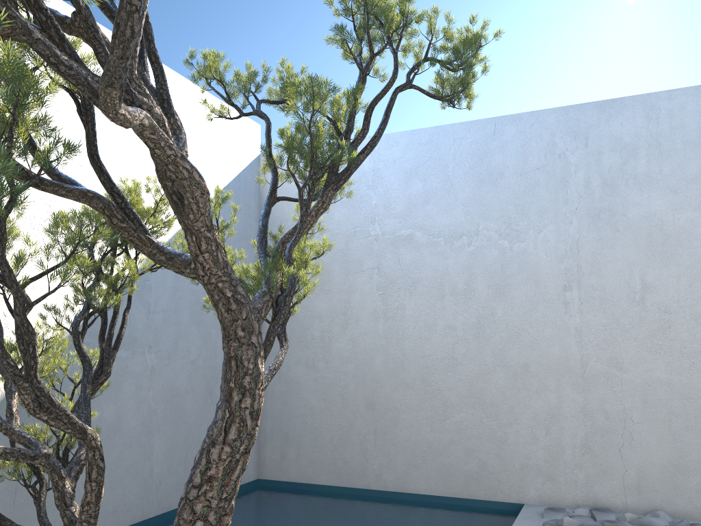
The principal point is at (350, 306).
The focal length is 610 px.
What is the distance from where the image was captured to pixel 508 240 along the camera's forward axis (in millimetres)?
4323

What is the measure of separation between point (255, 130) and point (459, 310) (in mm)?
2328

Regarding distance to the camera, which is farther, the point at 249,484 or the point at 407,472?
the point at 249,484

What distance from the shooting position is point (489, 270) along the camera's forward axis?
4.36 m

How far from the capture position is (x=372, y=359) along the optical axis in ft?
15.4

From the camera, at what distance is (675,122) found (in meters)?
3.94

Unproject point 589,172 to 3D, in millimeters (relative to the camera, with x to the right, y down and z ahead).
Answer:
(1633, -919, 4134)

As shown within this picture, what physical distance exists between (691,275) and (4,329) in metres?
3.98

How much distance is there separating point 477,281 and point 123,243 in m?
2.61

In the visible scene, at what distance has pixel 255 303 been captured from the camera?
6.14ft

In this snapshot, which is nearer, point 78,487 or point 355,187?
point 78,487

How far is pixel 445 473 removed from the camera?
440 cm

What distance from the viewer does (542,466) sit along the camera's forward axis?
4.14 meters

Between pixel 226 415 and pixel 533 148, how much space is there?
11.1 feet

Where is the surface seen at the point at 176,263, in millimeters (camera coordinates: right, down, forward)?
(-527, -132, 1833)

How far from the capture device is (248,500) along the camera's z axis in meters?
4.50

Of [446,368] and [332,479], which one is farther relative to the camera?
[332,479]

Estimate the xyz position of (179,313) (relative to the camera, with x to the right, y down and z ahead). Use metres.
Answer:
(-1.18, 0.04, 4.18)

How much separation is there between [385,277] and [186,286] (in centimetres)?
149

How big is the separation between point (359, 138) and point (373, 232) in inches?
104

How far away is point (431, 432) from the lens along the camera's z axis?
4460mm

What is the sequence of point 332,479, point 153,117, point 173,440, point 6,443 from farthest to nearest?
point 332,479 → point 173,440 → point 6,443 → point 153,117

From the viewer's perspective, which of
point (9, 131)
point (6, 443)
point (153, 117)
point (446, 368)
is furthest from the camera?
point (446, 368)
